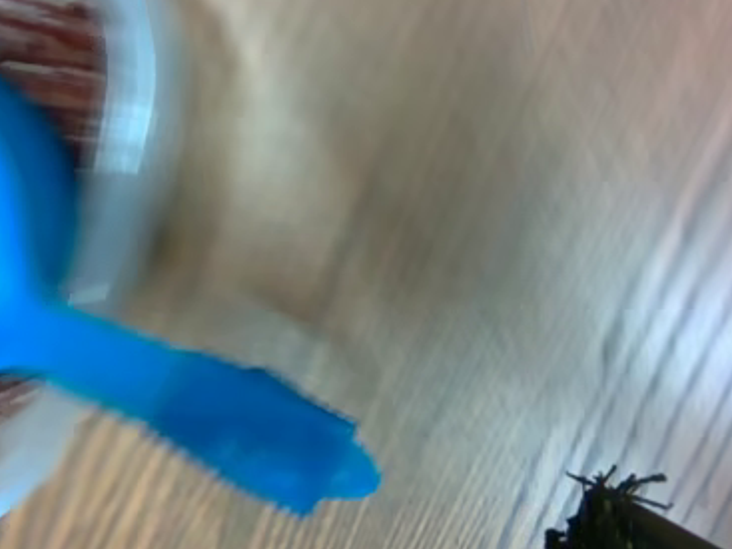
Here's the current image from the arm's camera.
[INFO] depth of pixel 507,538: 24 centimeters.
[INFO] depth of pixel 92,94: 15 centimeters.
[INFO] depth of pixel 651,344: 23 centimeters.
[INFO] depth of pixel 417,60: 21 centimeters.
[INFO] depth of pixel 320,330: 22 centimeters.
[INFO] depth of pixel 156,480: 22 centimeters.
